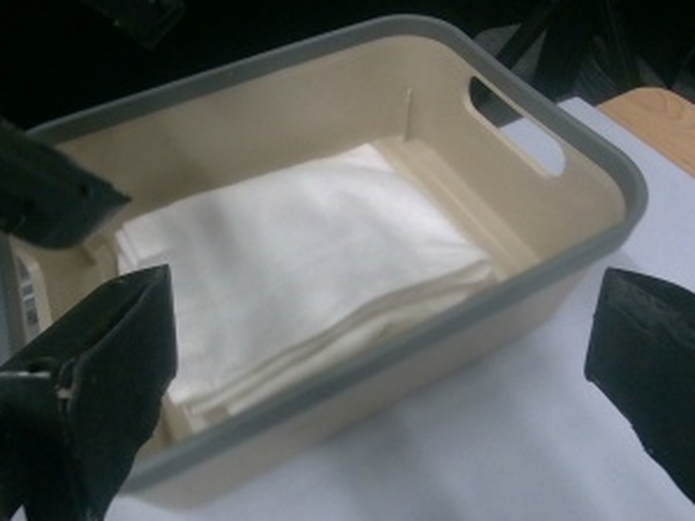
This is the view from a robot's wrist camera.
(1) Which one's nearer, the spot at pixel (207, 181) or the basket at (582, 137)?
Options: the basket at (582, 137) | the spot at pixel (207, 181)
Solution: the basket at (582, 137)
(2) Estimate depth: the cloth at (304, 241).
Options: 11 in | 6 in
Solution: 11 in
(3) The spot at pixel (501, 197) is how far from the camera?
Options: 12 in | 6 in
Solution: 12 in
